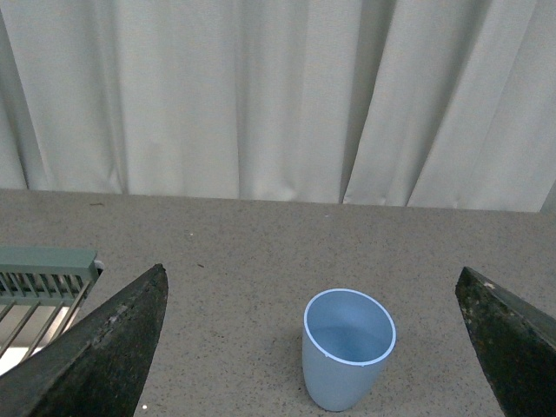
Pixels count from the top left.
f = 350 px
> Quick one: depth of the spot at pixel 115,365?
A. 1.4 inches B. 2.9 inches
B
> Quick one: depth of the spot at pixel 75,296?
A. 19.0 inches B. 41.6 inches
A
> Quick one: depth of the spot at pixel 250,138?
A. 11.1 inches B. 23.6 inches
B
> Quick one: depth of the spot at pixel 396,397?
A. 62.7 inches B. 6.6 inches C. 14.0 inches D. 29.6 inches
C
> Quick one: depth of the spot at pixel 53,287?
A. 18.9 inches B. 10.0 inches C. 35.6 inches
A
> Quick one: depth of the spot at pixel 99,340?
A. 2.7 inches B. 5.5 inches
A
